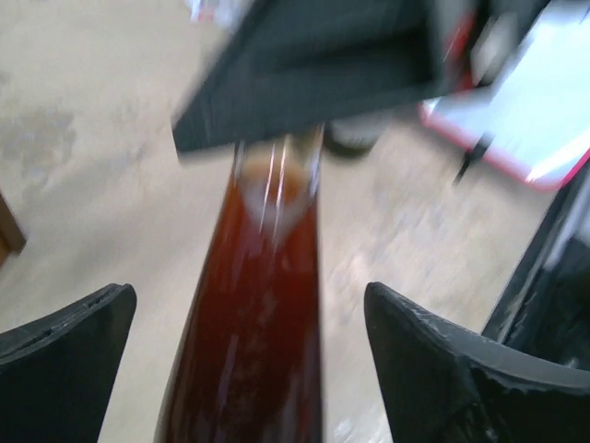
does point x=73, y=343 sit further than 6 centimetres away from the lens
Return JSON.
=> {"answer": true}
9.1 centimetres — is point x=553, y=375 closer than that to the camera? Return JSON.
=> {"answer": true}
How far into the scene is point x=417, y=290, counting from the camera? (in centimetres) Return JSON.
=> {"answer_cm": 39}
Quick one: depth of point x=144, y=165? (in centimetres) Return JSON.
=> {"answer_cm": 38}
How long would a straight line from point x=225, y=418 to point x=246, y=360 be? (in centimetres) Return JSON.
=> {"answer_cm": 2}
Can you estimate how far point x=144, y=165 is from point x=553, y=375? (in centimetres) Return JSON.
=> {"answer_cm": 37}
